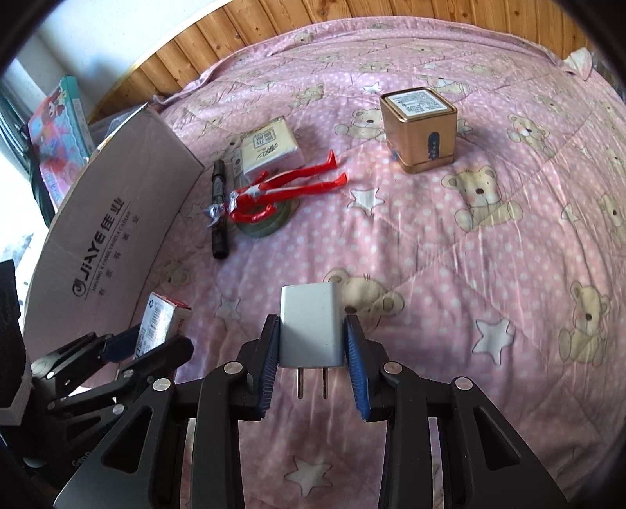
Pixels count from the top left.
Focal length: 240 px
What is the depth value of the spot at <448, 302>? (in cm) Roughly is fine.
About 12 centimetres

distance from camera to the spot at <301, 104>? (in cm) Roughly is fine.
About 27 centimetres

Need depth of the spot at <468, 116> from the camera. (in cm) Roughly is fine.
About 17 centimetres

Need depth of the spot at <367, 342> from the camera. (in cm) Roughly is fine.
About 10 centimetres

what's the real distance the spot at <441, 424> to the spot at <300, 264>
(in cm) Roughly is fine.
About 13 centimetres

